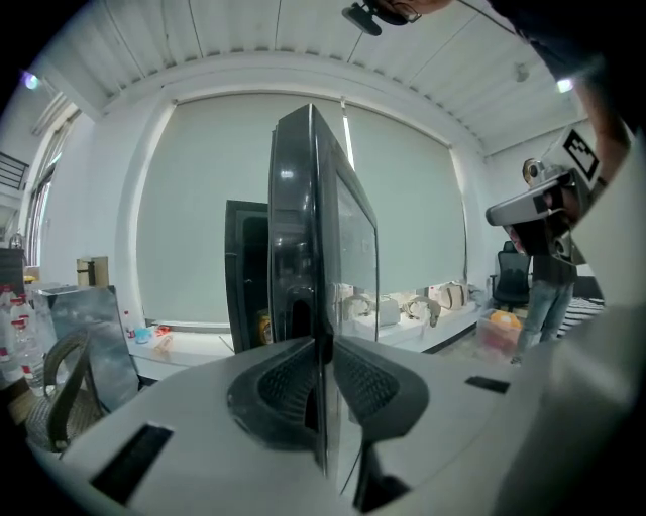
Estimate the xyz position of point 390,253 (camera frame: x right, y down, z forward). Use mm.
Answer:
(611, -52, 1301)

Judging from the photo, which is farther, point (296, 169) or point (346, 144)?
point (346, 144)

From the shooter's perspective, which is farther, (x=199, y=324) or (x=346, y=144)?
(x=346, y=144)

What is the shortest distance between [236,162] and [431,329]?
2.167 m

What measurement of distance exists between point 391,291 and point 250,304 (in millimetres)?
1285

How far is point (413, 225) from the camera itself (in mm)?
1383

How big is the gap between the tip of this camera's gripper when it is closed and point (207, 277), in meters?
1.184

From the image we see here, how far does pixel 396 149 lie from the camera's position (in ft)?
4.471

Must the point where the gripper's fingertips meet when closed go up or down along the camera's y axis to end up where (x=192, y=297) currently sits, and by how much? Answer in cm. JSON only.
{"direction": "down", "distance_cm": 23.4}

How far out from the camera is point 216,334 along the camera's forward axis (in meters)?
1.002

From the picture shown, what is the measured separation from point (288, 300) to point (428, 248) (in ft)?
5.824

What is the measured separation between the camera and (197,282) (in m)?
0.926

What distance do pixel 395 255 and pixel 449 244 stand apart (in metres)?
0.930

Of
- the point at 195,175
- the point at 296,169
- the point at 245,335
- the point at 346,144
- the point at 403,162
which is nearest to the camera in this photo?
the point at 296,169

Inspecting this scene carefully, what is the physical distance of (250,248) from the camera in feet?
0.990

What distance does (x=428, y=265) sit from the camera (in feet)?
4.700

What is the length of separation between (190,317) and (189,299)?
5.70 inches

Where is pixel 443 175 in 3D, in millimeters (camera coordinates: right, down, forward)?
(1623, -1119, 1564)

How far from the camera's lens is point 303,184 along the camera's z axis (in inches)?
3.97

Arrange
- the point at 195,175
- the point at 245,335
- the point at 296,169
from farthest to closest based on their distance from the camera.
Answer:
the point at 195,175, the point at 245,335, the point at 296,169

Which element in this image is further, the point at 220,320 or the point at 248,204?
the point at 220,320

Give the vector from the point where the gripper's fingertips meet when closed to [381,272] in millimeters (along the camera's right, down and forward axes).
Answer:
(505, 63, 1164)

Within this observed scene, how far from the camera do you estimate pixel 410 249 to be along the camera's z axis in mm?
1366

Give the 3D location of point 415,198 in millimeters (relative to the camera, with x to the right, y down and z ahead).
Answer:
(986, -650, 1402)

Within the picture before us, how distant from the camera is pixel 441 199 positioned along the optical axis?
1.524 meters

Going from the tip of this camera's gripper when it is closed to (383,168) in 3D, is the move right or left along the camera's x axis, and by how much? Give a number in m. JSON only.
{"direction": "right", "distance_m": 0.589}

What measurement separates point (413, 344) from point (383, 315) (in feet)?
1.275
